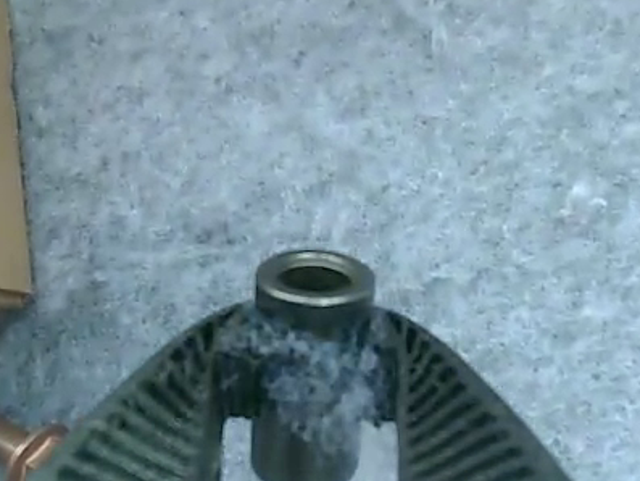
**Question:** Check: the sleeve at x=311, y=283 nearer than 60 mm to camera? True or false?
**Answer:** false

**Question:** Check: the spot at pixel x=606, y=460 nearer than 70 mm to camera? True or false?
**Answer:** false

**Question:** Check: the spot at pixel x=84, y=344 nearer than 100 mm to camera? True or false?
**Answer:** false

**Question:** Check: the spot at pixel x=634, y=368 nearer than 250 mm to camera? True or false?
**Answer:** true

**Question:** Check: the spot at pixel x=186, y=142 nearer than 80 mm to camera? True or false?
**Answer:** false

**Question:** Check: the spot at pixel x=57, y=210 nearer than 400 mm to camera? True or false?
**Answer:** true

